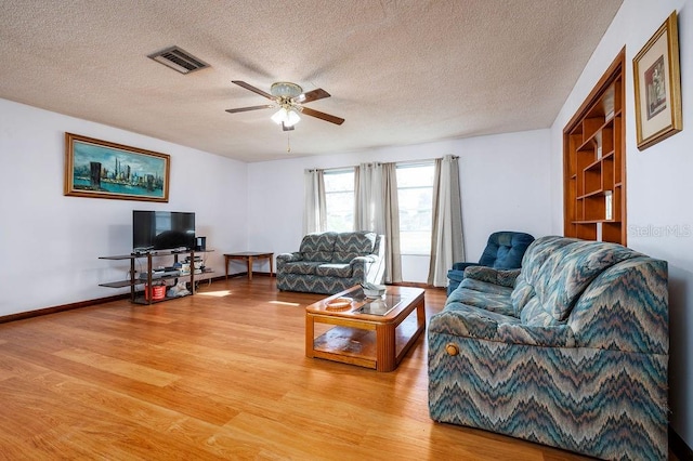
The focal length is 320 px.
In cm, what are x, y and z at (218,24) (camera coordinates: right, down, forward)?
(-85, -137, 211)

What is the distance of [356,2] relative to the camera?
1.93 metres

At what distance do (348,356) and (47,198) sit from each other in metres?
4.04

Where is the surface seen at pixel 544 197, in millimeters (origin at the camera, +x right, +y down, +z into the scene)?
(2843, -475, 4570)

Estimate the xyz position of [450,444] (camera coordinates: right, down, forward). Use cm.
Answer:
(50, 102, 151)

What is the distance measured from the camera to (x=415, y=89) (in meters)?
3.15

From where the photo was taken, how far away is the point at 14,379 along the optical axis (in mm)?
2156

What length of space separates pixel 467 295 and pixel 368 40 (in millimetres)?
2110

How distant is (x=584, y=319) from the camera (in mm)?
1387

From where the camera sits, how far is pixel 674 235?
144cm

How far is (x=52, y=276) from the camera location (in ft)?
12.5

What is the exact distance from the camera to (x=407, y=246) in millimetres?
5520

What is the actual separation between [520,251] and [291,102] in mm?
3097

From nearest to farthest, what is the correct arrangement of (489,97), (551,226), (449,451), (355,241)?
(449,451), (489,97), (551,226), (355,241)

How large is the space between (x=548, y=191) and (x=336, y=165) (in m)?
3.48

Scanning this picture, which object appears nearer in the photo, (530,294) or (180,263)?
(530,294)

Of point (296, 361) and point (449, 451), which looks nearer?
point (449, 451)

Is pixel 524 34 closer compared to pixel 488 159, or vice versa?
pixel 524 34

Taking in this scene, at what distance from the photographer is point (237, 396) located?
194 cm

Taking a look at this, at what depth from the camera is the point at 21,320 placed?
3498 mm

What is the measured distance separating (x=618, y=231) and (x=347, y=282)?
316cm

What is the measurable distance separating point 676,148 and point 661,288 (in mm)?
645

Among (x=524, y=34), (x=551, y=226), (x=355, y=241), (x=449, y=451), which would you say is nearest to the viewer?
(x=449, y=451)
